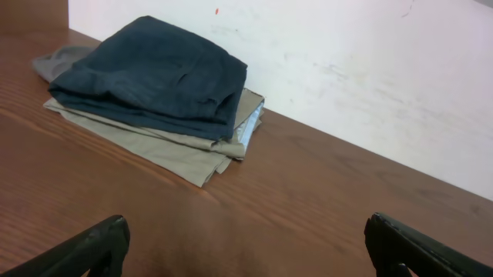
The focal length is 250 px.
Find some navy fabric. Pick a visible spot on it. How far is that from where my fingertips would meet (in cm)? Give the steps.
Where the fingertips would meet: at (245, 227), depth ≈ 9.5 cm
Navy fabric: at (158, 80), depth ≈ 41.0 cm
Forward = object depth - fingertip depth = 41.0 - 9.5 = 31.5 cm
Right of the fingertips ≈ -14.7 cm
Down from the fingertips ≈ -13.0 cm
Total distance = √(forward² + right² + down²) = √(31.5² + (-14.7)² + (-13.0)²) = 37.1 cm
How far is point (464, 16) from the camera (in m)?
0.46
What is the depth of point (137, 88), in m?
0.37
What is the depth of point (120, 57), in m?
0.41
